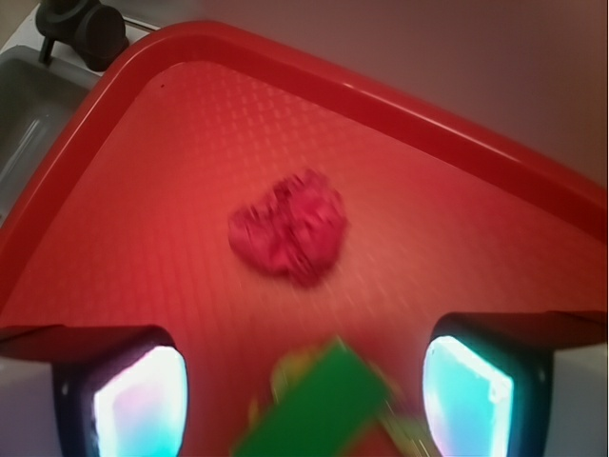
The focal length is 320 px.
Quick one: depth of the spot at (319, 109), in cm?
17.8 centimeters
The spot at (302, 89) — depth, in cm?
17.6 centimeters
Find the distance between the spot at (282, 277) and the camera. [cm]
15.8 centimeters
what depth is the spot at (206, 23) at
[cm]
18.8 centimeters
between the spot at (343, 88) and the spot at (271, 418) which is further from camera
the spot at (343, 88)
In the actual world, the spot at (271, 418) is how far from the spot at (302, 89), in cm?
16.4 centimeters
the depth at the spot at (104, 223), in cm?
17.4 centimeters
